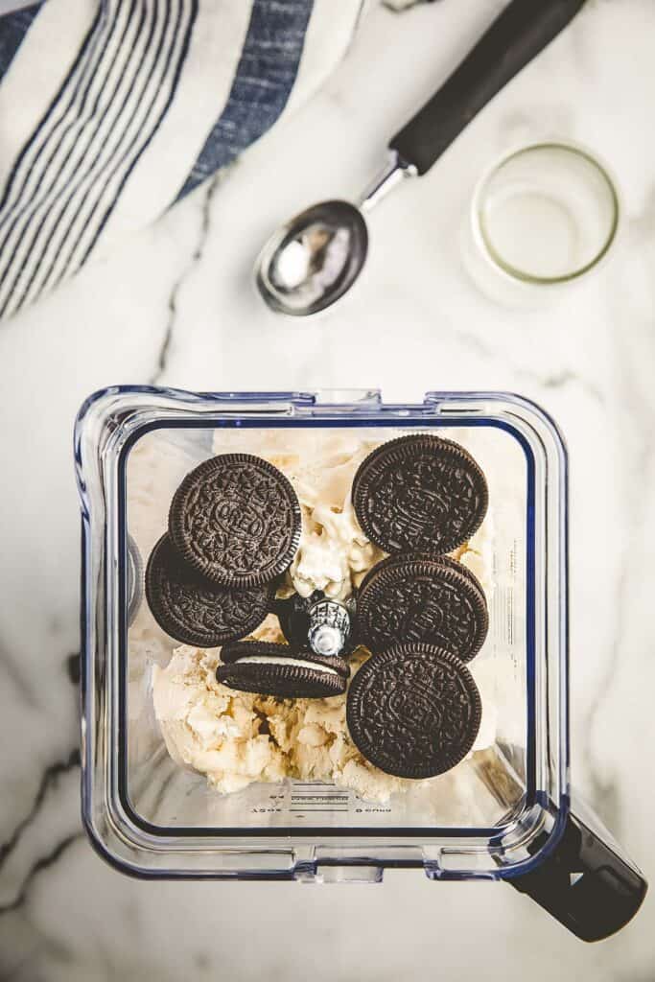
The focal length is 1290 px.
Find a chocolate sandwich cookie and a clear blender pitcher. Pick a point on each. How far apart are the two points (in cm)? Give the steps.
Chocolate sandwich cookie: at (413, 711), depth ~ 41.7 cm
Clear blender pitcher: at (330, 815), depth ~ 42.8 cm
Difference across the image ~ 4.5 cm
Depth difference = 42.8 - 41.7 = 1.1 cm
Straight-line distance = sqrt(difference across the image**2 + depth difference**2) = sqrt(4.5**2 + 1.1**2) = 4.6 cm
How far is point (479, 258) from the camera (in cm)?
50.1
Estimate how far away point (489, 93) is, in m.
0.494
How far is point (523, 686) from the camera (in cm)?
42.9
